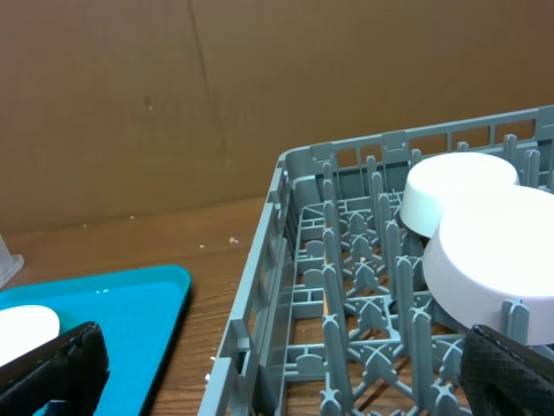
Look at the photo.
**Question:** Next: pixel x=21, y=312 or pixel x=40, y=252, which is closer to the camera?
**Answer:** pixel x=21, y=312

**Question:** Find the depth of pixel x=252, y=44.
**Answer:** 21.6 inches

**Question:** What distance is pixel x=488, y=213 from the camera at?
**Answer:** 10.7 inches

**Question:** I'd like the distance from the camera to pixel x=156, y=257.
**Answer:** 21.3 inches

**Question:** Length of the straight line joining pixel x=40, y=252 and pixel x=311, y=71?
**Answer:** 21.4 inches

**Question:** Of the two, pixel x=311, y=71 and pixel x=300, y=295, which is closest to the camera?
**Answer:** pixel x=300, y=295

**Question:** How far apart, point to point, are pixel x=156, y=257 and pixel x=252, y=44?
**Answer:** 13.4 inches

